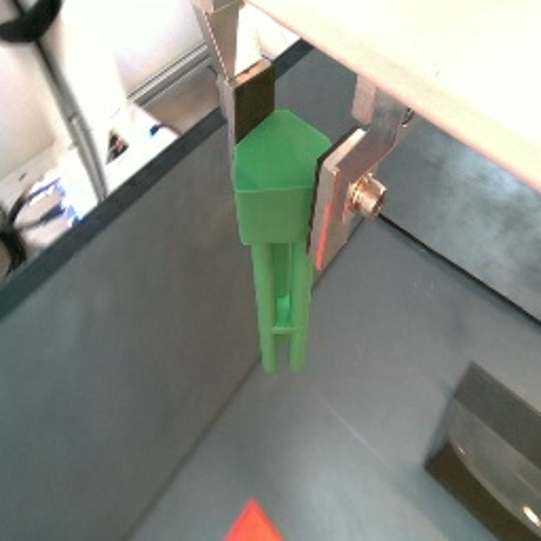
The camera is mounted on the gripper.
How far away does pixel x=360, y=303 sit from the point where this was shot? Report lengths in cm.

about 47.1 cm

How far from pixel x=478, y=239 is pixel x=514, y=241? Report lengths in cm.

about 4.1 cm

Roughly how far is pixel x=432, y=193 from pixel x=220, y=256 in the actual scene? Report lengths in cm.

about 32.8 cm

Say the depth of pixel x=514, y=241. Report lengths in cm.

about 44.5 cm

